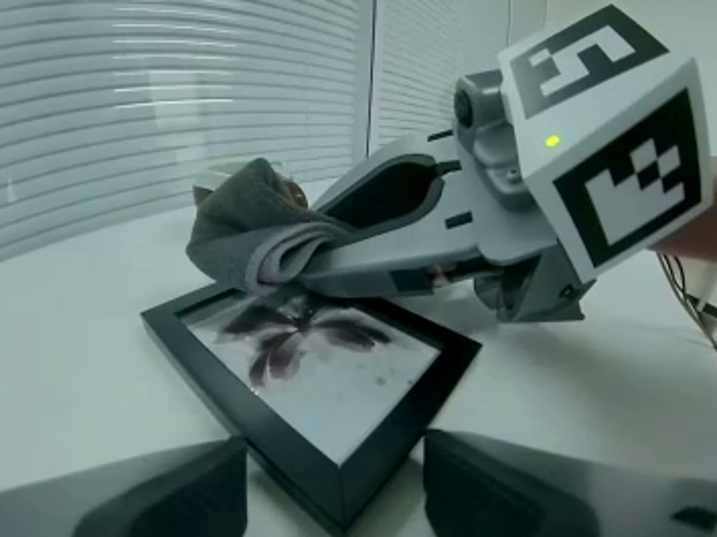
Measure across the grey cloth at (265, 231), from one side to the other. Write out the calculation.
Real size ≈ 5.4 cm
Edges: (225, 282), (293, 198)
Size in the image = √((293 − 225)² + (282 − 198)²) = 108 px
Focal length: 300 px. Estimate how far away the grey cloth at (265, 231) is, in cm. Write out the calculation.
Distance = focal length × real size / size in the image = 300 × 5.4 / 108 = 15.0 cm
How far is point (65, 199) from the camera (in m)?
0.30
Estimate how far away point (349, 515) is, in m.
0.08
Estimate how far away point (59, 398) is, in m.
0.12
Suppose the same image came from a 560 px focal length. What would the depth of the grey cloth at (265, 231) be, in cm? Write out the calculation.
Distance = focal length × real size / size in the image = 560 × 5.4 / 108 = 28.0 cm
